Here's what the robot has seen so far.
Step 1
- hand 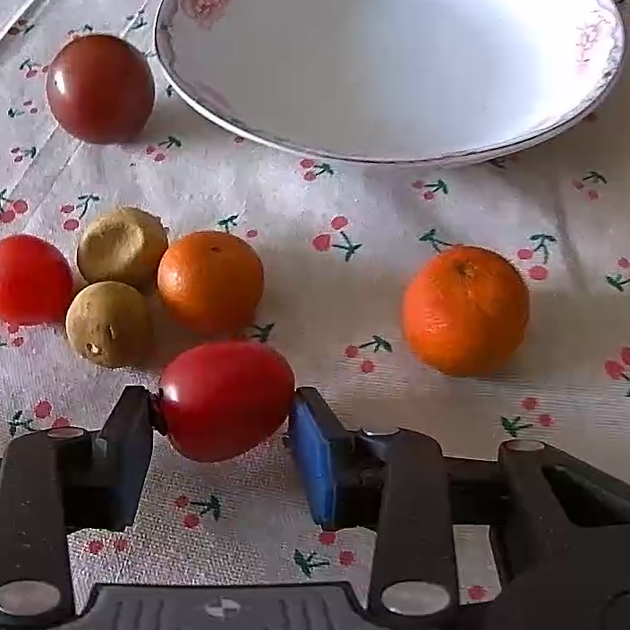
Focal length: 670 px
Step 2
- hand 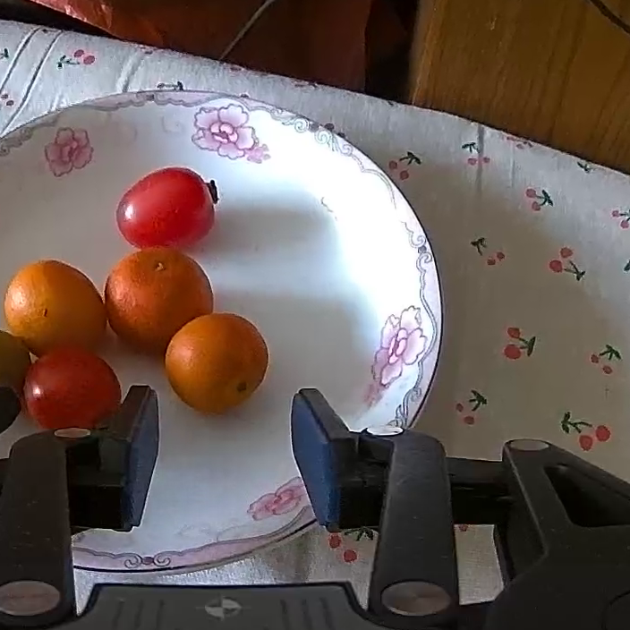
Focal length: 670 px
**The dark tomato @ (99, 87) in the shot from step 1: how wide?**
Something like 0.041 meters.

